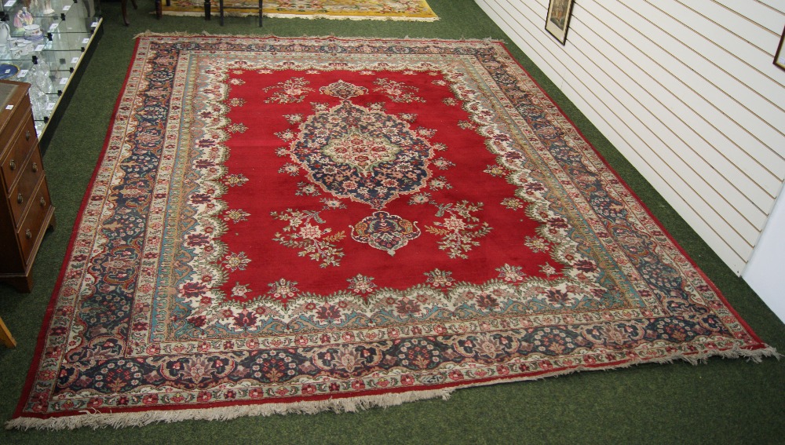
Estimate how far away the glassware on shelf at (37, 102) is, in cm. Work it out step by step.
Endpoints: (35, 84), (42, 121)
True span ≈ 24.4 cm
Apparent span = √((42 − 35)² + (121 − 84)²) = 38 px
Focal length ≈ 660 px
Depth = focal length × true span / apparent span = 660 × 24.4 / 38 = 423.8 cm
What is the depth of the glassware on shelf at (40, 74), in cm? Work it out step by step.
Endpoints: (38, 56), (44, 93)
True span ≈ 25.5 cm
Apparent span = √((44 − 38)² + (93 − 56)²) = 37 px
Depth = focal length × true span / apparent span = 660 × 25.5 / 37 = 454.9 cm
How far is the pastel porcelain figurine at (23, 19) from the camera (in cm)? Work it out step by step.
Endpoints: (23, 6), (23, 28)
True span ≈ 15.8 cm
Apparent span = 28 − 6 = 22 px
Depth = focal length × true span / apparent span = 660 × 15.8 / 22 = 474.0 cm
